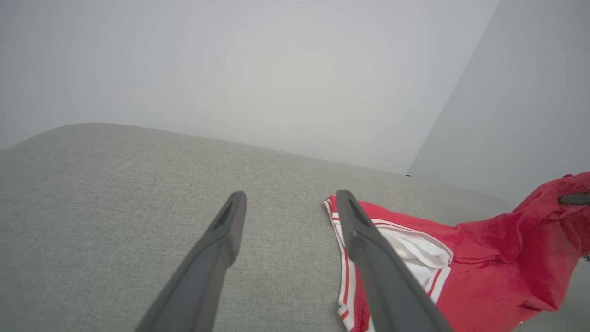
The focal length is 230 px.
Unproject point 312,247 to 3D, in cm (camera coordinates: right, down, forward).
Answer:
(2.1, 10.1, 25.5)

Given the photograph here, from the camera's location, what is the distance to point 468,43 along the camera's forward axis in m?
0.60

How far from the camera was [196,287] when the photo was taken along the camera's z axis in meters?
0.06

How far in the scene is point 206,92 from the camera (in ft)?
2.00

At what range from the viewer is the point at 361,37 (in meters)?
0.56

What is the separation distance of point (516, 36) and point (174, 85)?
0.97 m

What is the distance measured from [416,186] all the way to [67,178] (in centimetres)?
56.8

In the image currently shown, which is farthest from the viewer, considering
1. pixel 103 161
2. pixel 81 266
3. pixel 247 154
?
pixel 247 154

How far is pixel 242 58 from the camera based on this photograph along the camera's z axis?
1.883 feet

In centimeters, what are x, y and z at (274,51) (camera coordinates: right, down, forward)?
(-4.7, -26.8, 56.6)

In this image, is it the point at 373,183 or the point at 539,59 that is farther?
the point at 539,59

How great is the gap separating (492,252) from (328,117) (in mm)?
480

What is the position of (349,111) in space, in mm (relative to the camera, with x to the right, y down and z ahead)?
(163, -137, 668)

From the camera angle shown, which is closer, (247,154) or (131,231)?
(131,231)

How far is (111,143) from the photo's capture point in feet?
1.20

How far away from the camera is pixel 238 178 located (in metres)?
0.34

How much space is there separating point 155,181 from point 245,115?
38.6 cm

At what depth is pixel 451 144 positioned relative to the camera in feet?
2.52

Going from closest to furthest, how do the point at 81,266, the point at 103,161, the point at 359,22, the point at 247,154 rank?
the point at 81,266, the point at 103,161, the point at 247,154, the point at 359,22

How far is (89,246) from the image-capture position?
0.658 ft

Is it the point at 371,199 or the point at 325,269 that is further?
the point at 371,199

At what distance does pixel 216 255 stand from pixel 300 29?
0.58m

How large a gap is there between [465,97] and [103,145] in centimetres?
92.4
